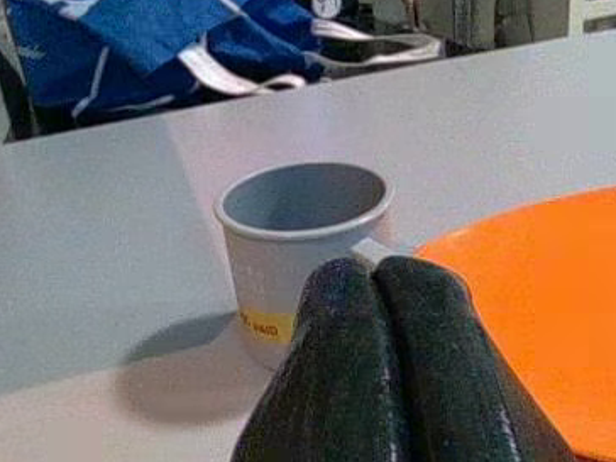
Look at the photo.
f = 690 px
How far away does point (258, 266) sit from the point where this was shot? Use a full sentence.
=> Point (258, 266) appears at a camera distance of 291 mm.
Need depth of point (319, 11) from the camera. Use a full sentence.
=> In camera coordinates, point (319, 11) has a depth of 990 mm.
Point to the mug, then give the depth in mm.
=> (293, 256), 282 mm
